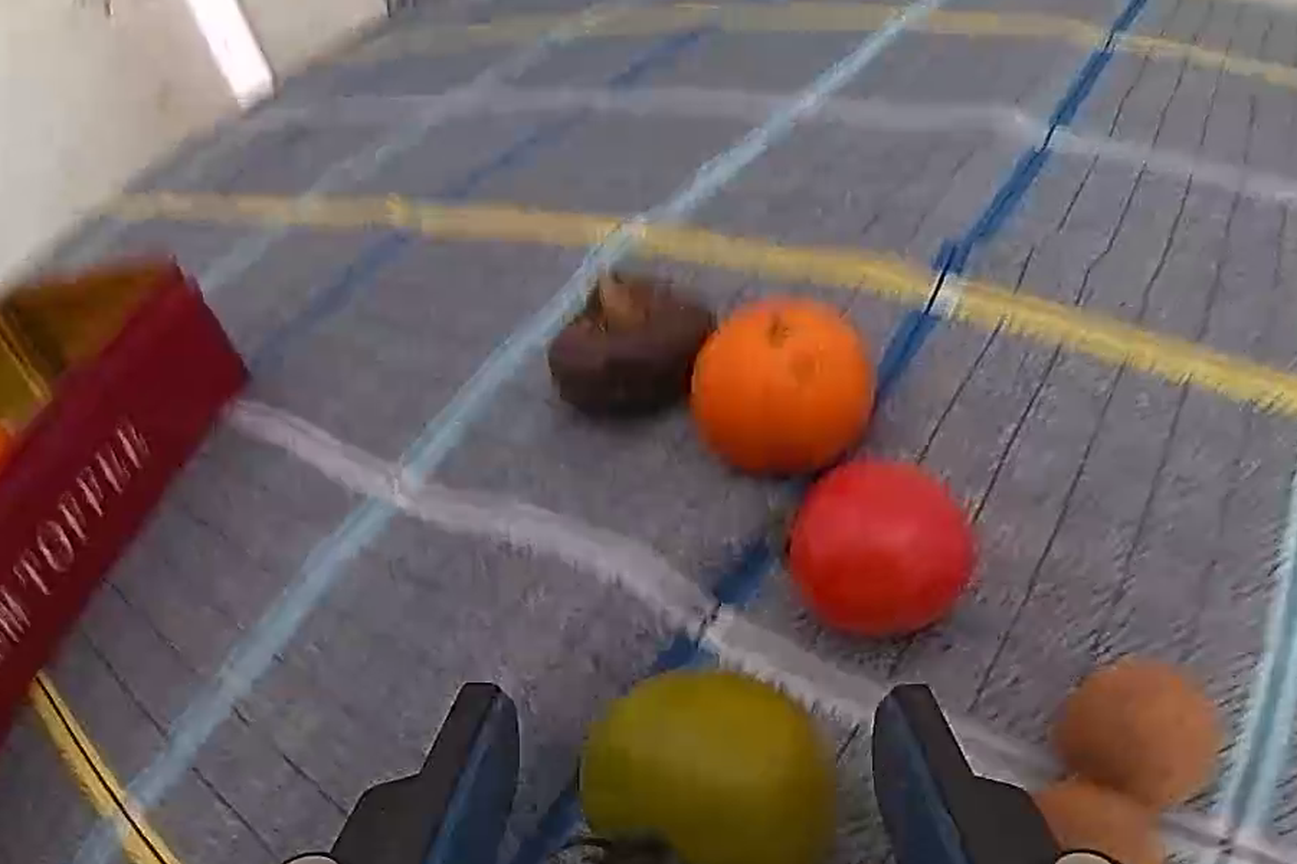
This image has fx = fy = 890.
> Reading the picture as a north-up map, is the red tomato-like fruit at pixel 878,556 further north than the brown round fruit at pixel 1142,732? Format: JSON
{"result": "yes"}
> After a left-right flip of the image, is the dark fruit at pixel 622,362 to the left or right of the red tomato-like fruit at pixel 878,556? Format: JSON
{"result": "right"}
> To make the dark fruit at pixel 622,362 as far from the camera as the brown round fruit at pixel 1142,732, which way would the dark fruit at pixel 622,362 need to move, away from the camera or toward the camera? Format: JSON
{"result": "toward the camera"}
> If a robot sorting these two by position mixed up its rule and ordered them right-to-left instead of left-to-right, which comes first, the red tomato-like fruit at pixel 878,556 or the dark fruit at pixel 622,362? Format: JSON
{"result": "the red tomato-like fruit"}
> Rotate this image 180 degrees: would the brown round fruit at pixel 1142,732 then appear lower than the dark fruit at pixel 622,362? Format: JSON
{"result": "no"}
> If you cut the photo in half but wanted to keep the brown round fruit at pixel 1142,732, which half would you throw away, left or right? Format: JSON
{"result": "left"}
